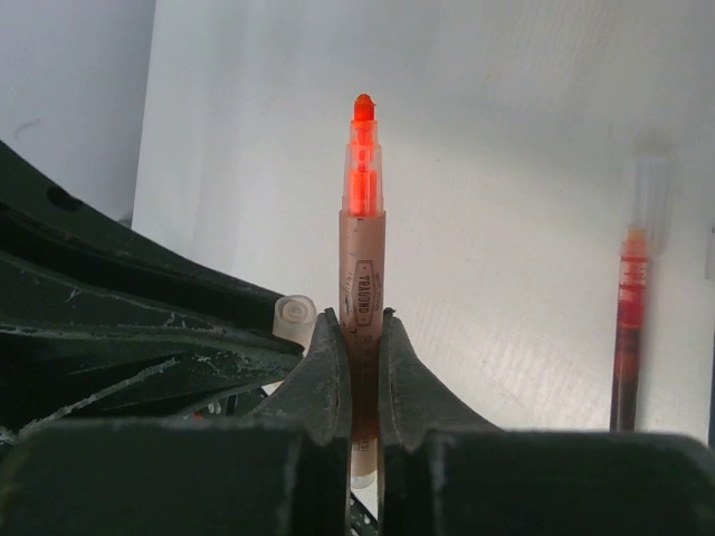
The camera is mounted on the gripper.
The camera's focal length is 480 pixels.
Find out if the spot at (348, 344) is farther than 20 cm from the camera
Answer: No.
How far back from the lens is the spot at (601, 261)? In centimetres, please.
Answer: Roughly 20.2 cm.
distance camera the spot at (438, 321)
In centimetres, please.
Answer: 27.0 cm, roughly.
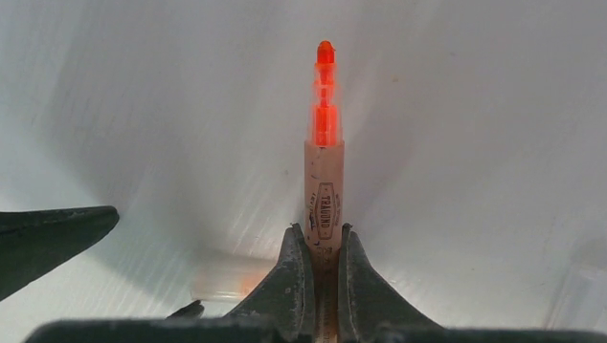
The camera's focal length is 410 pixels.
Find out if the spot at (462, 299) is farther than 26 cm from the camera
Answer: No.
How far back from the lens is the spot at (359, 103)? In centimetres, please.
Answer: Roughly 13.9 cm.
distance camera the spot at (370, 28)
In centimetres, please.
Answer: 13.4 cm, roughly.
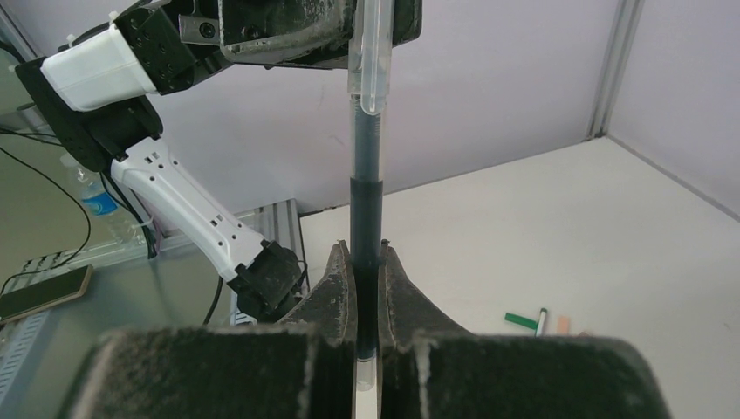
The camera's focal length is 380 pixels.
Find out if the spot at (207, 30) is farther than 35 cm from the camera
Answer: No.
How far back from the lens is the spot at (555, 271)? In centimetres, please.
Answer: Roughly 59.0 cm.
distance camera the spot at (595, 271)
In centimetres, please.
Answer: 58.0 cm, roughly.
